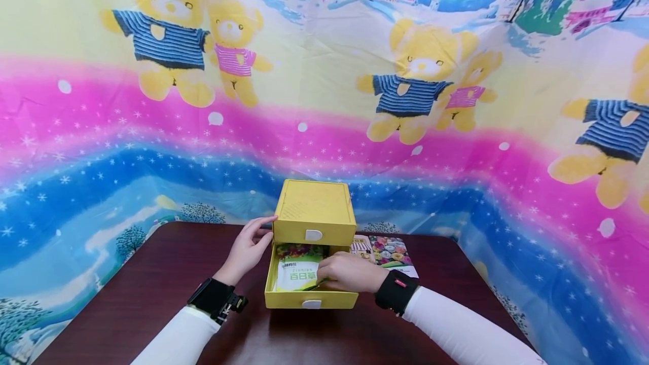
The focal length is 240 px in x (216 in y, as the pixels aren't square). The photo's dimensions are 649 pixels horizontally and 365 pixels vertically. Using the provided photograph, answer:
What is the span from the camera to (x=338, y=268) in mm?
471

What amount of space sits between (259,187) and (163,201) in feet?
1.011

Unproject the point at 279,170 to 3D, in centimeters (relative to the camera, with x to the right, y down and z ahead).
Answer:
(-12.4, -3.8, 66.9)

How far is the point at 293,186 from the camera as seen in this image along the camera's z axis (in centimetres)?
65.9

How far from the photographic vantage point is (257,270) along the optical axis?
1.970 feet

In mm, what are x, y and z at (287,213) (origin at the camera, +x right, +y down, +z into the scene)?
(-86, 78, 554)

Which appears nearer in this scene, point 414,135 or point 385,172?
point 414,135

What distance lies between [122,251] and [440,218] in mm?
977

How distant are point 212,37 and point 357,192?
58.7cm

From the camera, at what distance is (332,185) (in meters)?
0.682

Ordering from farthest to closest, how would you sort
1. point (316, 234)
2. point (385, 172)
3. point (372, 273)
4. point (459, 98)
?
1. point (385, 172)
2. point (459, 98)
3. point (316, 234)
4. point (372, 273)

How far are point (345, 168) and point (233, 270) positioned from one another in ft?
1.446

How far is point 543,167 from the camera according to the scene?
0.577 m

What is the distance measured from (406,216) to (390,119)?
39.7cm

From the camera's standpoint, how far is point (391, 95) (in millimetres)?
594

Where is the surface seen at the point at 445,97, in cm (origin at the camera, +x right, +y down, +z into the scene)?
(31.2, -24.3, 61.4)

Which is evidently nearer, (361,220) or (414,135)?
(414,135)

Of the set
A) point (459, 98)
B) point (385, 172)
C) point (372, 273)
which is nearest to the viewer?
point (372, 273)

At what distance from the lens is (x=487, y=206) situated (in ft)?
2.481

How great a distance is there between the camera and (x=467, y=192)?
817 mm

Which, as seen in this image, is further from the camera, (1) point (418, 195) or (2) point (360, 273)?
(1) point (418, 195)

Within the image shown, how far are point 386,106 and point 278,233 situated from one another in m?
0.440

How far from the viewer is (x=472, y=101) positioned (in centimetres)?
66.4
